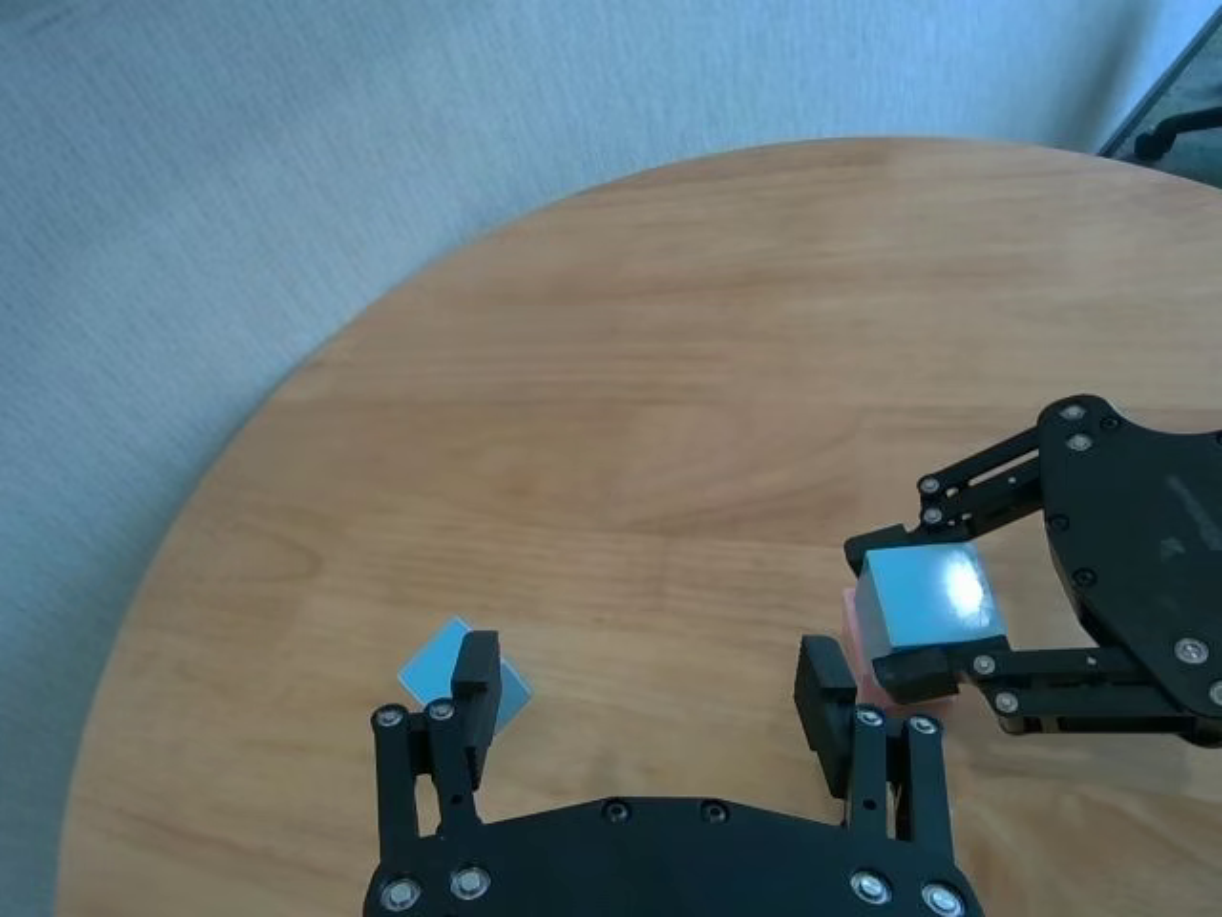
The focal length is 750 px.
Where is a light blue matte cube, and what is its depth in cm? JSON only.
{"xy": [923, 597], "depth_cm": 20.4}
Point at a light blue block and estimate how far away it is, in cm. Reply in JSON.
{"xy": [426, 673], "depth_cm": 27.0}
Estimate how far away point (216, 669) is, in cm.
33.6
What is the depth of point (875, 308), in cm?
37.0
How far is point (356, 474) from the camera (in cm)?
39.5
